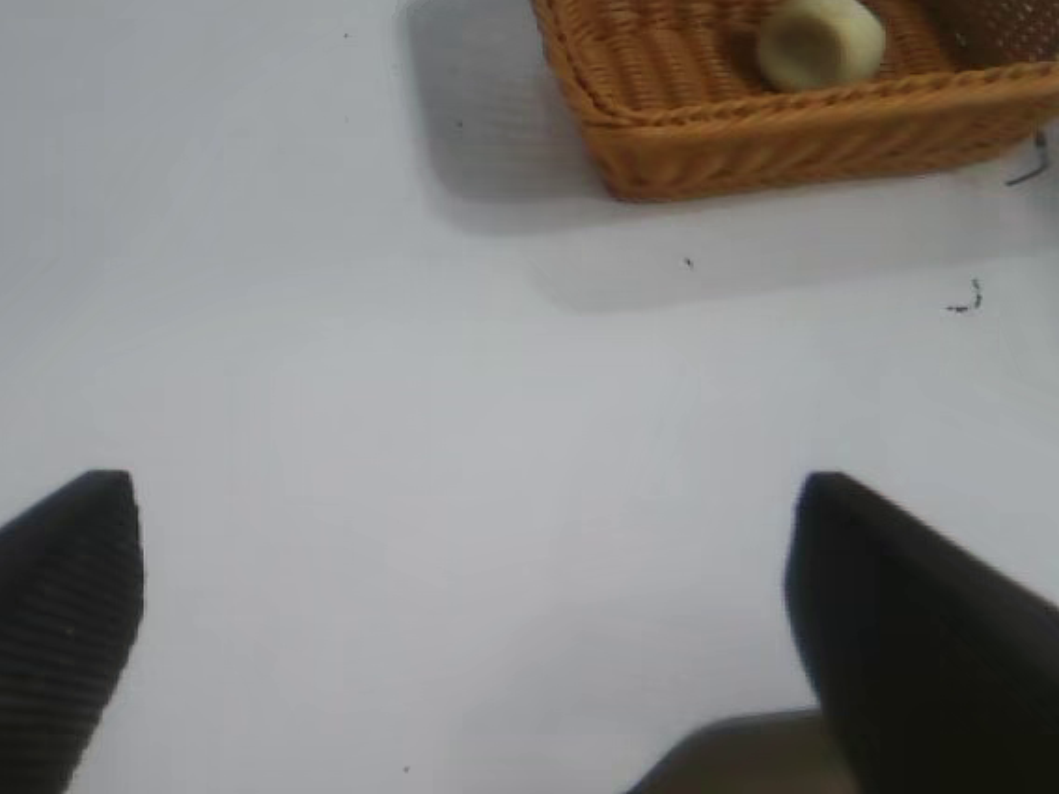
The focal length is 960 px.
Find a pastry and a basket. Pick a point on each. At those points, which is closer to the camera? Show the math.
Pastry: pixel (819, 38), depth ≈ 45.4 cm
Basket: pixel (742, 142), depth ≈ 38.8 cm
Compare the depths: 38.8 < 45.4
Closer: basket
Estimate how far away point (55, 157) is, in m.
0.470
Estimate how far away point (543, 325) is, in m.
0.406
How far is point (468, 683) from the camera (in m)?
0.320
